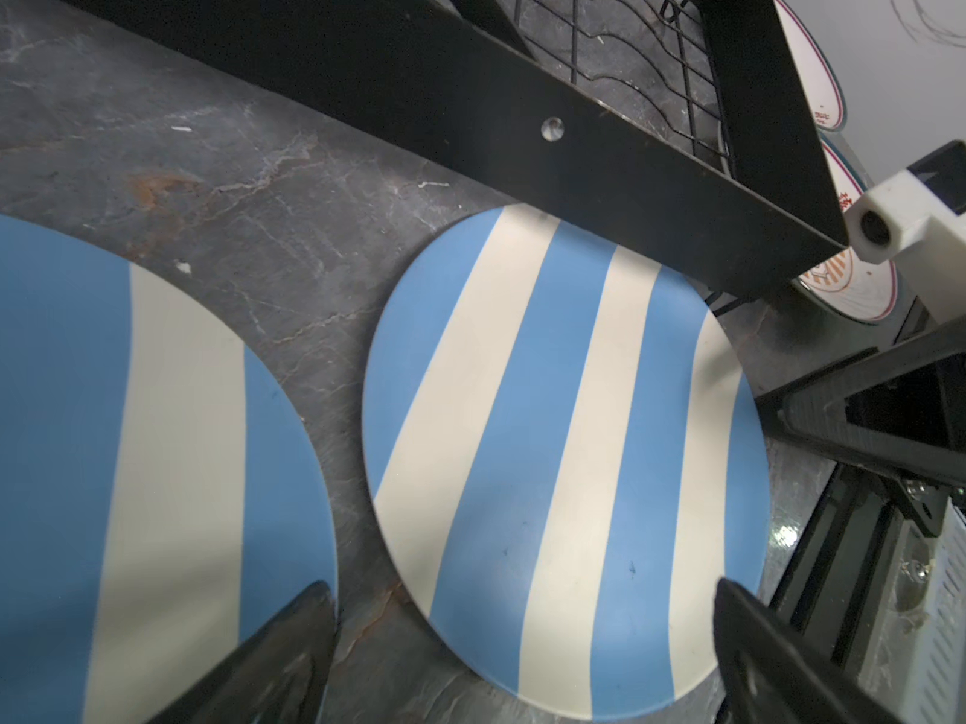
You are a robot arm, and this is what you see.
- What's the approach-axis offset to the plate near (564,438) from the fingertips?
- Approximately 3.2 inches.
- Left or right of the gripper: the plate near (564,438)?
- Right.
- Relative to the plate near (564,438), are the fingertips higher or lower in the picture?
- Lower.
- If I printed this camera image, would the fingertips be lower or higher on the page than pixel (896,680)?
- Higher.
